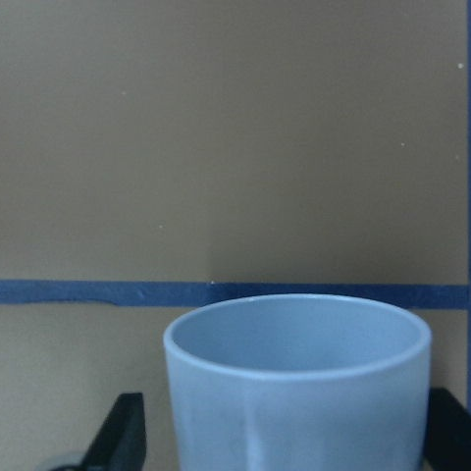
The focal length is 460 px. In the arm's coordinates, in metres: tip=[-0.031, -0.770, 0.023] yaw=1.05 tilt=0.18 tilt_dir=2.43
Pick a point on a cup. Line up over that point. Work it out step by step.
Cup: pixel (287, 382)
Where the gripper would land: (280, 401)
Gap right in the image ≈ -0.003 m
Gap up in the image ≈ 0.019 m
Image right, in the arm's axes = (cos(yaw), sin(yaw)) = (cos(1.05), sin(1.05)) = (0.498, 0.867)
Image up, in the arm's axes = (-sin(yaw), cos(yaw)) = (-0.867, 0.498)
Move = gap right × image right + gap up × image up = -0.003 × (0.498, 0.867) + 0.019 × (-0.867, 0.498) = (-0.018, 0.007) m
Target = tip + move = (-0.031, -0.770) + (-0.018, 0.007) = (-0.049, -0.763) m
Distance to move = √((-0.018)² + 0.007²) = 0.019 m
Lined up before the move (within 0.02 m)? 0.019 < 0.02, so yes
